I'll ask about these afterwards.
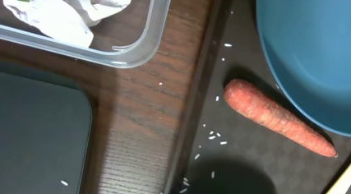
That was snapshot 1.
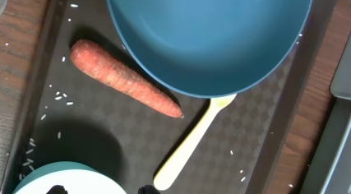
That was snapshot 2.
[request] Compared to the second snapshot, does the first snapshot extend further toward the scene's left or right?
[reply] left
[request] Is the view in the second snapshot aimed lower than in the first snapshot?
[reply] yes
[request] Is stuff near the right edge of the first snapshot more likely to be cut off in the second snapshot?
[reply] no
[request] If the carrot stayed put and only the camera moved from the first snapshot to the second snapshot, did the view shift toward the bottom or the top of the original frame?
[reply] the bottom
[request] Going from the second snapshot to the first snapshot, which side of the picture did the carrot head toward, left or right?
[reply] right
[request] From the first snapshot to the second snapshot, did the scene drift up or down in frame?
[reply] up
